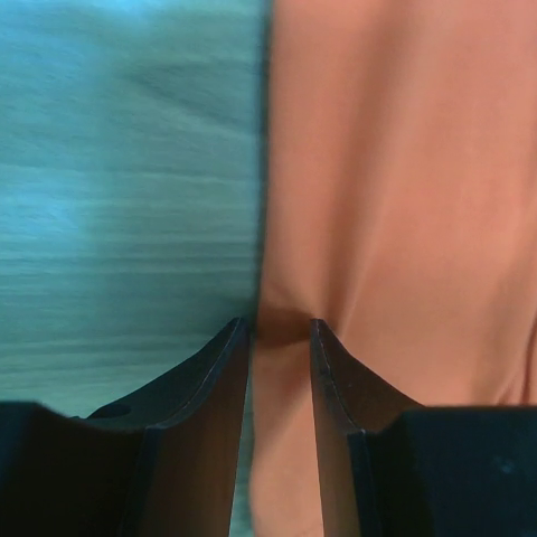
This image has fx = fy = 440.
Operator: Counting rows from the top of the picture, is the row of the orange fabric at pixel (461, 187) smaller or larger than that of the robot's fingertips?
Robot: The row number is smaller for the orange fabric at pixel (461, 187).
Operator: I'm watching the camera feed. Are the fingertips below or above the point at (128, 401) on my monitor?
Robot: In the 2D image, the fingertips are above the point at (128, 401).
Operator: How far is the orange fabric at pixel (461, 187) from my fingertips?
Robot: Something like 8.1 cm.
